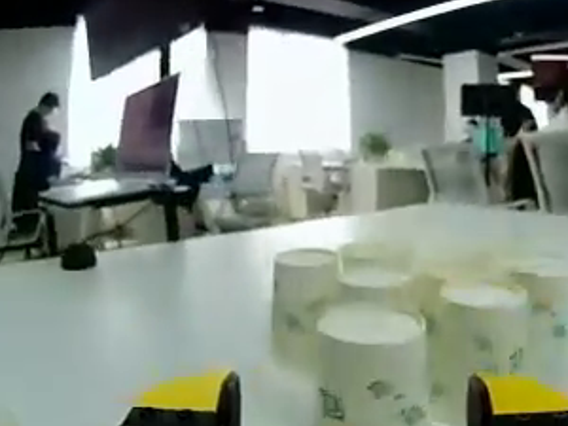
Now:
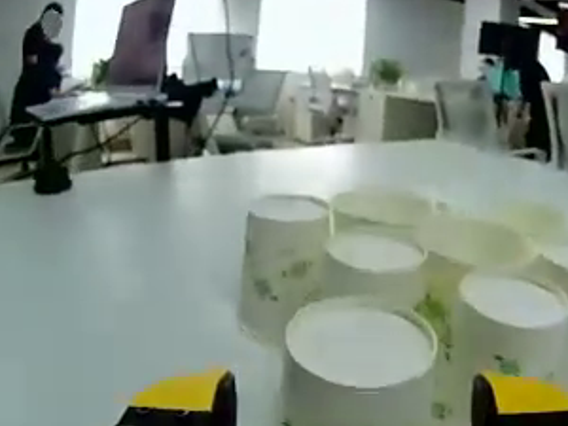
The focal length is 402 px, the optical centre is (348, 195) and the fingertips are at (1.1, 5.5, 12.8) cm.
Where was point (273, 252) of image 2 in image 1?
[297, 291]
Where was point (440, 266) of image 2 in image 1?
[436, 293]
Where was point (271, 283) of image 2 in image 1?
[298, 315]
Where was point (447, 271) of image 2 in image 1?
[443, 298]
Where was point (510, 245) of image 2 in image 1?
[499, 276]
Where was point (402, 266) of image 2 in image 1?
[403, 290]
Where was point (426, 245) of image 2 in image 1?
[424, 275]
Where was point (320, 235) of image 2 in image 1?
[333, 274]
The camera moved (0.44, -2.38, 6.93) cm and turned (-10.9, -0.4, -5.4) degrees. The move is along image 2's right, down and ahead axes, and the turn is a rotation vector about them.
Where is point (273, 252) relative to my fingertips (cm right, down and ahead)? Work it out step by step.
Same point in image 1: (297, 291)
Lens distortion: small
With the camera's turn undone = (297, 291) rotated by (10.9, 0.4, 5.4) degrees = (296, 208)
Shift in y = 208 − 252 = -44 px
Pixels from centre = 208 − 195 = 13 px
Depth = (focal length × move down − pixels from centre × move ahead) ÷ shift = (402 × (-2.38) − 13 × 6.93) ÷ (-44) = (-956.76 − 90.09) ÷ (-44) = -1046.85 ÷ (-44) = 23.8 cm
Right of the camera = (x − centre x) × depth ÷ focal length = (273 − 348) × 23.8 ÷ 402 = -4.4 cm
Down from the camera = (y − centre y) × depth ÷ focal length = (252 − 195) × 23.8 ÷ 402 = 3.4 cm
From the fingertips = (right, down, depth) − fingertips = (-4.4, 3.4, 23.8) − (1.1, 5.5, 12.8) = (-5.5, -2.1, 11.0) cm
Would closing now pinch that exact spot? no
